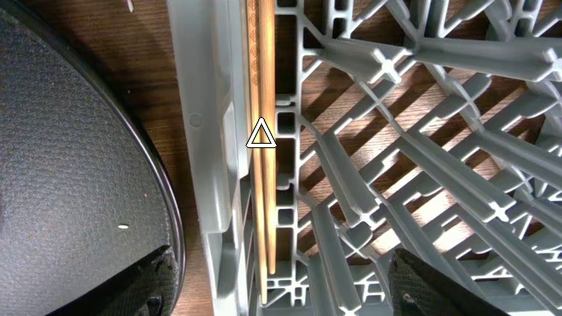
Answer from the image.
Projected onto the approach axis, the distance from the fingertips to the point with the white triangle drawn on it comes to 3 in.
